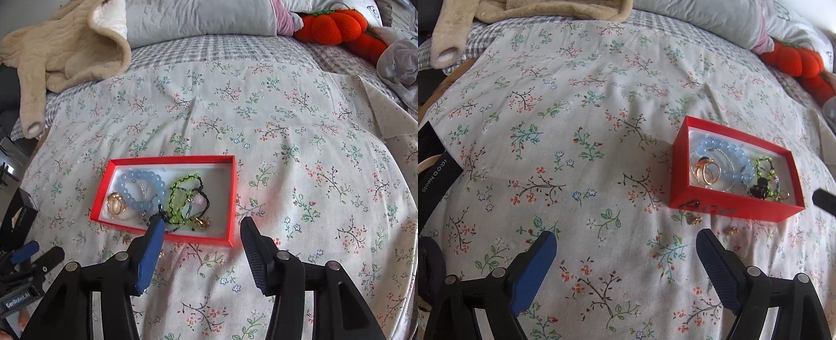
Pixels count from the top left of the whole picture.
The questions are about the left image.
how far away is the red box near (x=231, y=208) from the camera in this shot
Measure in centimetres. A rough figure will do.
about 17 centimetres

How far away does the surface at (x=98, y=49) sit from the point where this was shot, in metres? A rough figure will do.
about 0.53 metres

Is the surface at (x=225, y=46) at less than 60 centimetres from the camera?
yes

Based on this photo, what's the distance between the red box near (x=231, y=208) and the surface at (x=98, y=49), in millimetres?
about 829 millimetres

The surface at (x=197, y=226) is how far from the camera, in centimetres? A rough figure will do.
about 18 centimetres

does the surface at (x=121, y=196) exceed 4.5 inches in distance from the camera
yes

